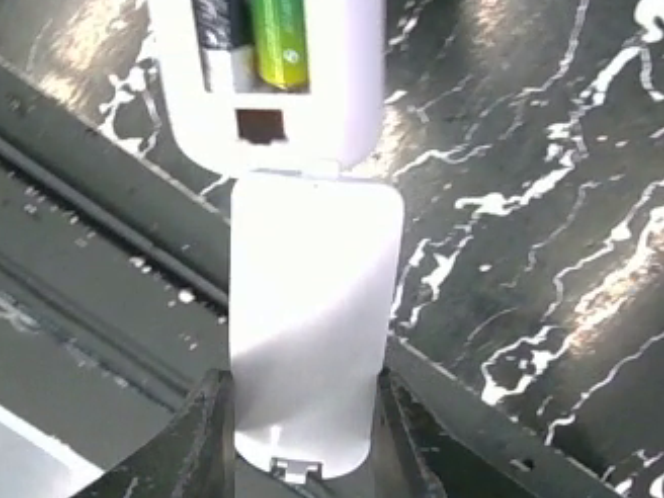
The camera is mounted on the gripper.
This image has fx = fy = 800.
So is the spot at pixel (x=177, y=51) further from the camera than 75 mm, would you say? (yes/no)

Yes.

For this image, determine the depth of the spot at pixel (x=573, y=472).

396 mm or so.

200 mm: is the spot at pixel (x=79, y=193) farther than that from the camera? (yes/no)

Yes.

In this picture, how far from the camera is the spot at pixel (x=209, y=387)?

It's 130 mm away.

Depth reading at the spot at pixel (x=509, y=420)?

Somewhere near 389 mm.

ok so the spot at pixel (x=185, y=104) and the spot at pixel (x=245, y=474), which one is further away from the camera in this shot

That's the spot at pixel (x=245, y=474).

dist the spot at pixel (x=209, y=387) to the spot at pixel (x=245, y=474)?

roughly 299 mm

